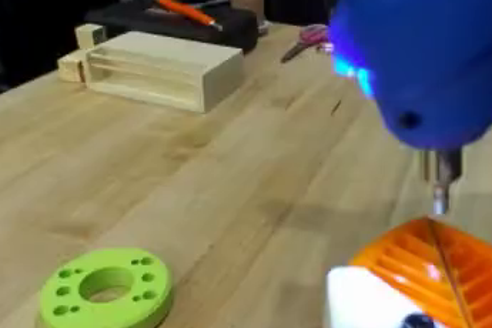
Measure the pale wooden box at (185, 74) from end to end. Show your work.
Actual size ~ 21.0 cm
Endpoints: (85, 57), (240, 84)
Size in the image = sqrt((240 - 85)**2 + (84 - 57)**2) = 157 px
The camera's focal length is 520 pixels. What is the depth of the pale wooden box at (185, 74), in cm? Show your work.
Depth = focal length * actual size / size in the image = 520 * 21.0 / 157 = 69.6 cm
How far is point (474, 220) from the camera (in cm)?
48.8
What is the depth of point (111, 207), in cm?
48.4
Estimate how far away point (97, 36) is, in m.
0.754
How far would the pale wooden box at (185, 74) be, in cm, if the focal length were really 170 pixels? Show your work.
Depth = focal length * actual size / size in the image = 170 * 21.0 / 157 = 22.7 cm
